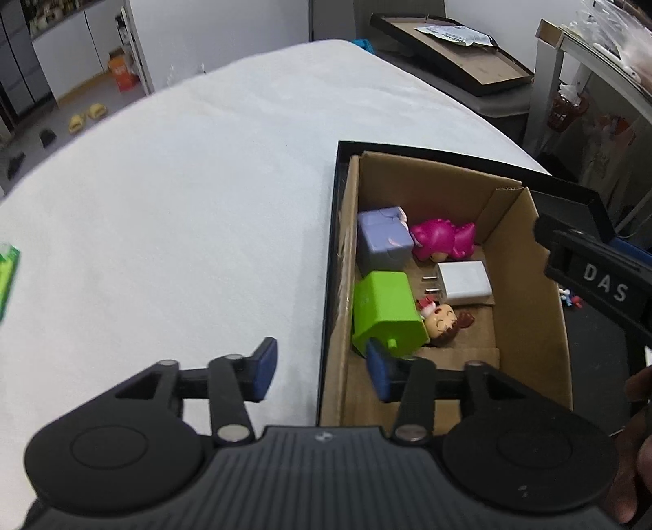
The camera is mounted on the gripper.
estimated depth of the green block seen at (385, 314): 19.1 cm
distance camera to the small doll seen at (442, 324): 21.6 cm
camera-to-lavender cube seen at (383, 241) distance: 22.7 cm
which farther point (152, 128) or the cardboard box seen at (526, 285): point (152, 128)
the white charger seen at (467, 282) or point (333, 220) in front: the white charger seen at (467, 282)
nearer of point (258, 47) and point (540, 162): point (540, 162)
